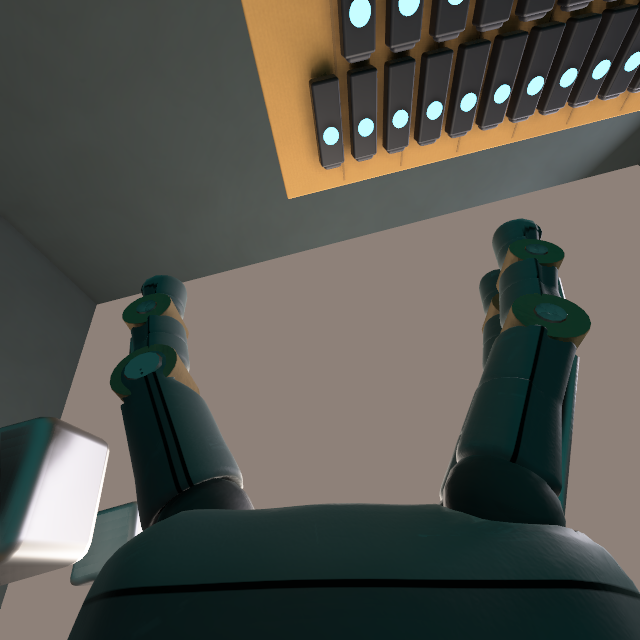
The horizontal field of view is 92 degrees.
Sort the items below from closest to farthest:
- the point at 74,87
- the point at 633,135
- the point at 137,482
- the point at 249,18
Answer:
1. the point at 137,482
2. the point at 249,18
3. the point at 74,87
4. the point at 633,135

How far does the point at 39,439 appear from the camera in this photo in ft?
0.23

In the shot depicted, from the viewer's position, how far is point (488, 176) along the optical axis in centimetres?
247.1

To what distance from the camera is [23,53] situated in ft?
4.65

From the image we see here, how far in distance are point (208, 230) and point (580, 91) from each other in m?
2.10

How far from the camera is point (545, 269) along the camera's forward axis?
0.268 ft

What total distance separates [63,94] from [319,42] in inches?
61.46

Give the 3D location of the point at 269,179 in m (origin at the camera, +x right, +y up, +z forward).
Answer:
(-0.342, 0.952, 2.098)

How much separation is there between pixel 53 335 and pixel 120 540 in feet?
8.38

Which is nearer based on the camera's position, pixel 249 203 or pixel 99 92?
pixel 99 92

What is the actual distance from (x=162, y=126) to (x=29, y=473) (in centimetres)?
217.7

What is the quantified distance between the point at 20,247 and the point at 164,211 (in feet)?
2.97

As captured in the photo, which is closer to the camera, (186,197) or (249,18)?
(249,18)

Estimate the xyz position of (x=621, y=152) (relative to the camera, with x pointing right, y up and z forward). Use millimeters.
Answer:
(2519, 1400, 2587)

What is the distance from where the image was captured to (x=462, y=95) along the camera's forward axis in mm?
894

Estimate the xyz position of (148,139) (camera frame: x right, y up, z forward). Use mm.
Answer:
(-982, 1033, 1772)

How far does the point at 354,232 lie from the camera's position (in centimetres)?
258.8

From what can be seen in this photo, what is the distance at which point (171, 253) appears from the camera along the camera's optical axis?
2351 mm

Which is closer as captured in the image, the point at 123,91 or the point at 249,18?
the point at 249,18

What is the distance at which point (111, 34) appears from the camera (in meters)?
1.43

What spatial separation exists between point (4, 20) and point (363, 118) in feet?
5.60

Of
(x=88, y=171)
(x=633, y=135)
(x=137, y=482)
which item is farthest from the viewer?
(x=633, y=135)

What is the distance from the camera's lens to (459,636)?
0.091 ft
